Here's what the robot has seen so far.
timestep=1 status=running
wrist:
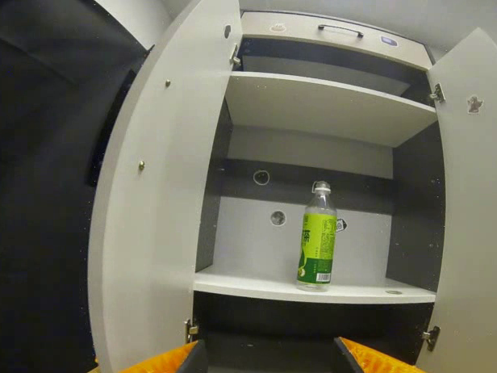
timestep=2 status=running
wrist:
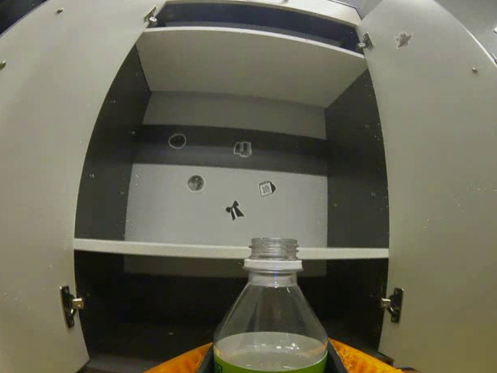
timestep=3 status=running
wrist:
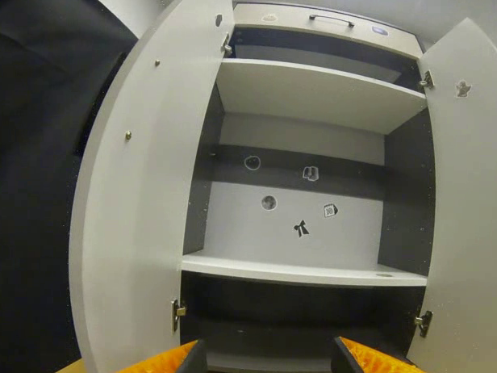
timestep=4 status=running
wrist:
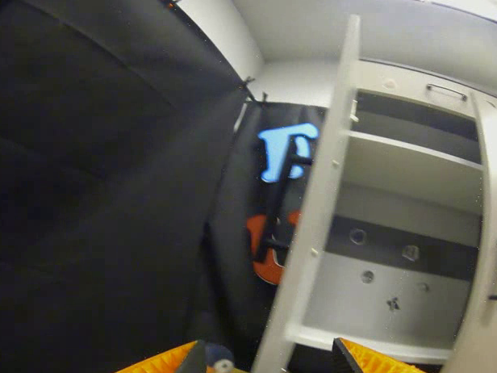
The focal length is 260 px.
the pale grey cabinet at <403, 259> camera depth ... 0.56 m.
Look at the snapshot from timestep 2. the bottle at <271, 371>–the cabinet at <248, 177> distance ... 0.53 m.
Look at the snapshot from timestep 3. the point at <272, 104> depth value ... 0.65 m.
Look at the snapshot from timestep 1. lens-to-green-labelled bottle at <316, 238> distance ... 0.41 m.
